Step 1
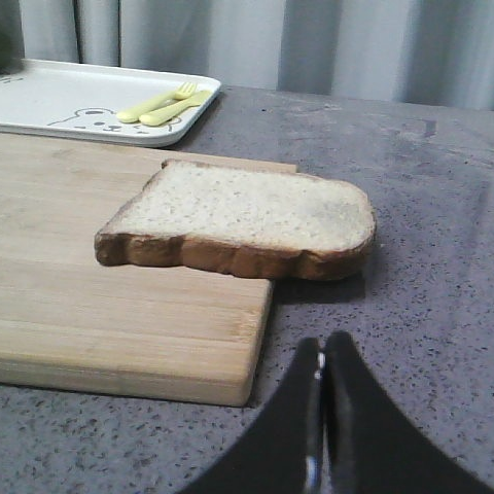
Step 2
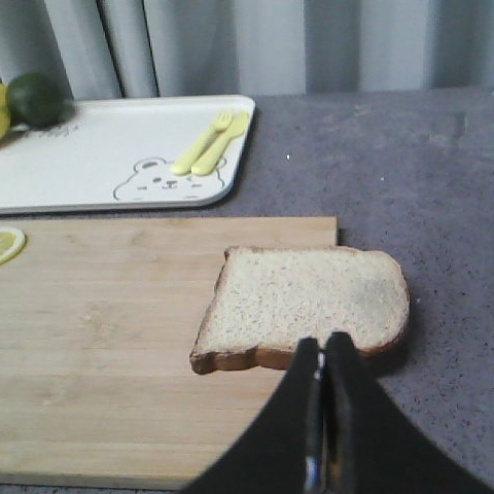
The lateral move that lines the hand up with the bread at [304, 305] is 0.6 inches left.
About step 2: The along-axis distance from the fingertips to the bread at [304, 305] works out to 8.3 inches.
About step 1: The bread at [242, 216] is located 6.9 inches from the end effector's fingertips.
